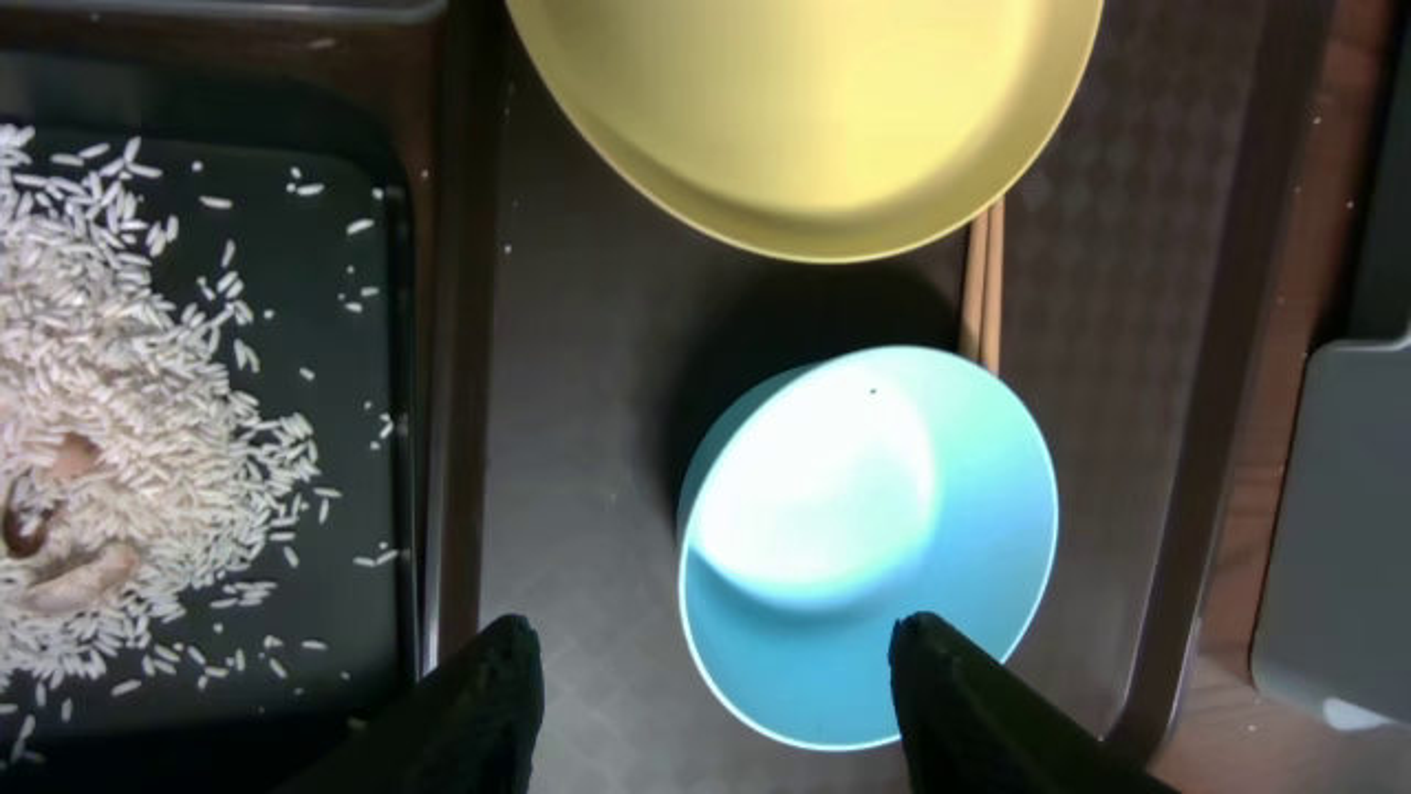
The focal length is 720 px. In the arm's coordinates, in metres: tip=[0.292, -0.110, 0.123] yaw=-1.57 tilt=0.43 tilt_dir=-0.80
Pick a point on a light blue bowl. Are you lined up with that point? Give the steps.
Light blue bowl: at (869, 492)
Where the gripper would land: (572, 443)
Offset right in the picture ≈ 0.101 m
Offset up in the picture ≈ -0.024 m
Picture right, in the arm's axes = (cos(yaw), sin(yaw)) = (cos(-1.57), sin(-1.57)) = (0.001, -1.000)
Picture up, in the arm's axes = (-sin(yaw), cos(yaw)) = (1.000, 0.001)
Move = offset right * picture right + offset up * picture up = 0.101 * (0.001, -1.000) + (-0.024) * (1.000, 0.001) = (-0.024, -0.101) m
New position = tip + move = (0.292, -0.110) + (-0.024, -0.101) = (0.268, -0.211) m
Length of the move = sqrt((-0.024)^2 + (-0.101)^2) = 0.104 m
Lined up (within 0.02 m)? 0.104 >= 0.02, so no
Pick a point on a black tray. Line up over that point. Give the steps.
Black tray: at (248, 728)
Where the gripper would land: (572, 443)
Offset right in the picture ≈ -0.094 m
Offset up in the picture ≈ -0.080 m
Picture right, in the arm's axes = (cos(yaw), sin(yaw)) = (cos(-1.57), sin(-1.57)) = (0.001, -1.000)
Picture up, in the arm's axes = (-sin(yaw), cos(yaw)) = (1.000, 0.001)
Move = offset right * picture right + offset up * picture up = -0.094 * (0.001, -1.000) + (-0.080) * (1.000, 0.001) = (-0.080, 0.094) m
New position = tip + move = (0.292, -0.110) + (-0.080, 0.094) = (0.212, -0.016) m
Length of the move = sqrt((-0.080)^2 + 0.094^2) = 0.123 m
Lined up to begin with (within 0.02 m)? 0.123 >= 0.02, so no
